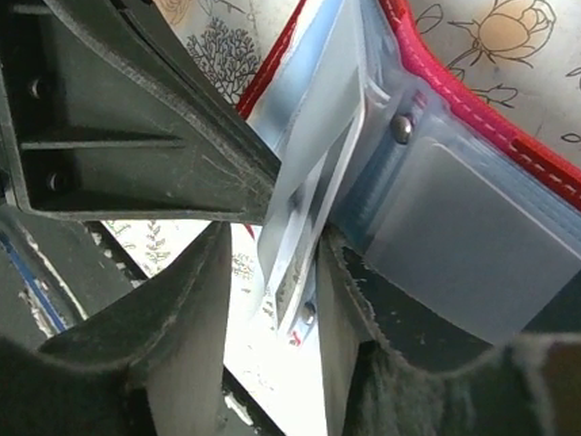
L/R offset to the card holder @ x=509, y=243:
right by 5.7 cm
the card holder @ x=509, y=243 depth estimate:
14.0 cm
